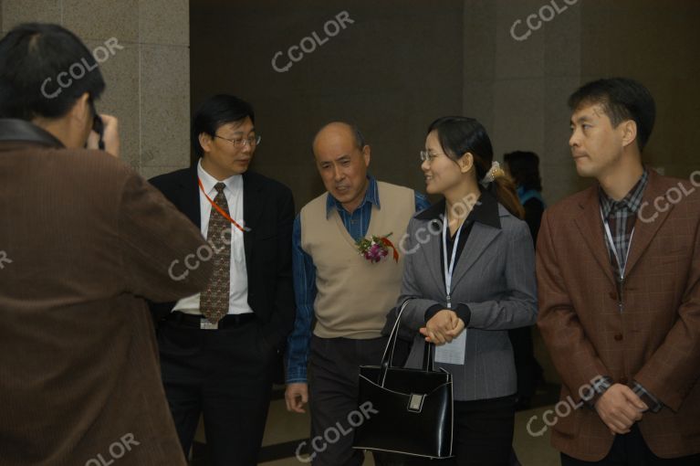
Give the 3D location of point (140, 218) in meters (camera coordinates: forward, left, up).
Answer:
(2.10, 0.49, 0.03)

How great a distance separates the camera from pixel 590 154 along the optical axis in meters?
3.11

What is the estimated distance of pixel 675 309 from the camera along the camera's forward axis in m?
2.97

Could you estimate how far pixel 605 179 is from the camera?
311cm

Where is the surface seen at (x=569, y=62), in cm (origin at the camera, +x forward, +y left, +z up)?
(828, -203, 157)

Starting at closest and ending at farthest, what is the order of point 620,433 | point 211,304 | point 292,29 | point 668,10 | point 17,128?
1. point 17,128
2. point 620,433
3. point 211,304
4. point 668,10
5. point 292,29

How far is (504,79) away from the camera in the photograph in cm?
858

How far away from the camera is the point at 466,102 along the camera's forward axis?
29.2 feet

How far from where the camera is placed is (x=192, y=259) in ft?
7.11

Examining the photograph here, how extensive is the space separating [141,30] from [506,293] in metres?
2.81

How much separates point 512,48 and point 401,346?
18.0ft

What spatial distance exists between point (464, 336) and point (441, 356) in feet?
0.37

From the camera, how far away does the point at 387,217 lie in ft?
12.9

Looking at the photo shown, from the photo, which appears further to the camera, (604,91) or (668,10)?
(668,10)

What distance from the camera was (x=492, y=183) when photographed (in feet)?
11.9

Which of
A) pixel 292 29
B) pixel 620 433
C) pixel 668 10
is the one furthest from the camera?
pixel 292 29

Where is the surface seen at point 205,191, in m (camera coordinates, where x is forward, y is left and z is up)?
(3.89, 0.62, 0.18)

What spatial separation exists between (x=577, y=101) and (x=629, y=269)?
25.1 inches

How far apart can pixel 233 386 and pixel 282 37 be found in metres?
7.72

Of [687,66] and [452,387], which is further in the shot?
[687,66]

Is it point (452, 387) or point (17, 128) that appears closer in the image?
point (17, 128)

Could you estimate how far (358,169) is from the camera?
3912 millimetres

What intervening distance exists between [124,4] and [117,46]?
24 centimetres
